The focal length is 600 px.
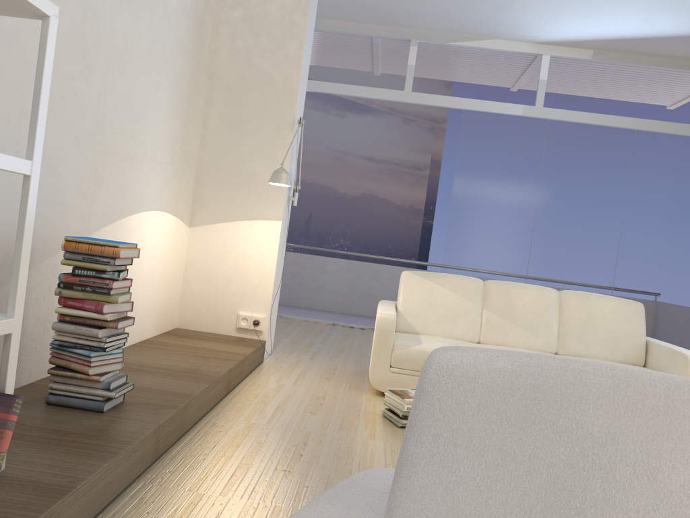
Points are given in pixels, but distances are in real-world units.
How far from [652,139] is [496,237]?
2104 mm

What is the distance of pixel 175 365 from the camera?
135 inches

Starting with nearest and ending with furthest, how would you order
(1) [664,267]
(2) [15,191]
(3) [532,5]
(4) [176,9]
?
(2) [15,191], (4) [176,9], (3) [532,5], (1) [664,267]

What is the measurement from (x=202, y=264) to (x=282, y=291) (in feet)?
12.2

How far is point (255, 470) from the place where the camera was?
2.47 meters

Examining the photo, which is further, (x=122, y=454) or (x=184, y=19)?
(x=184, y=19)

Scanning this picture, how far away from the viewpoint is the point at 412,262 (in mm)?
8220

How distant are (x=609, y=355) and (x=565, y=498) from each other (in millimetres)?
4074

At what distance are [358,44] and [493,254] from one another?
10.2ft

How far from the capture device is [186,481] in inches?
89.5

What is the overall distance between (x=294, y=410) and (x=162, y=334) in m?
1.40

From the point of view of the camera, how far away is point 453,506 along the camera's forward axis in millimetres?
761

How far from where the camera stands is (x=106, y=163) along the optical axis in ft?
10.3

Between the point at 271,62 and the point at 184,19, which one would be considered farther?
the point at 271,62

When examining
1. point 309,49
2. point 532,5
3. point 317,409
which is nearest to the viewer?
point 317,409

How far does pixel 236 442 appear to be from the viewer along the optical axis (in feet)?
9.10

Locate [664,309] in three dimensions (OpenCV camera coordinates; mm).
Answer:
(3703, 583, 6935)

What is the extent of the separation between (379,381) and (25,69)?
270 cm

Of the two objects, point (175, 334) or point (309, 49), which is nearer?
point (175, 334)

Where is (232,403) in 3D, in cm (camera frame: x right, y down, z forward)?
(-63, 82, 338)

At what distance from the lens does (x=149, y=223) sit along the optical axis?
384cm

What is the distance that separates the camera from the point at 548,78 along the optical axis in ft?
25.8

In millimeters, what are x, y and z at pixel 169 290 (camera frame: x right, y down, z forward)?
(-1283, 229, 4369)
